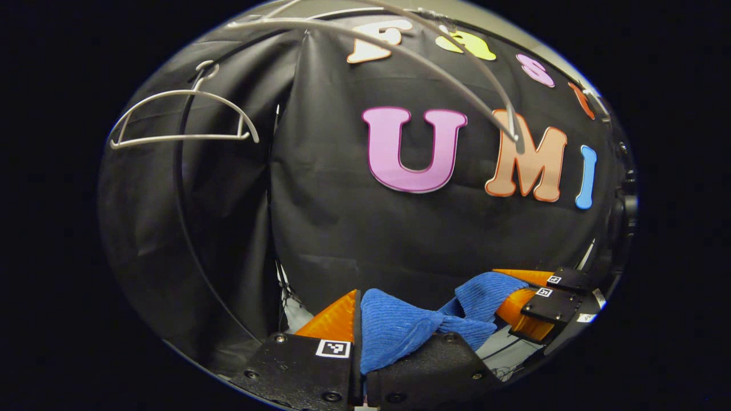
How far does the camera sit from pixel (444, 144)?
Around 46.8 cm

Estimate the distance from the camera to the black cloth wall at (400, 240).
Around 56.5 cm

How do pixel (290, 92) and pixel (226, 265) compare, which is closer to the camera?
Pixel (226, 265)

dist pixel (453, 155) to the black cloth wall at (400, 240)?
Around 33.8 cm

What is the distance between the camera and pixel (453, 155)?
Around 46.4 cm

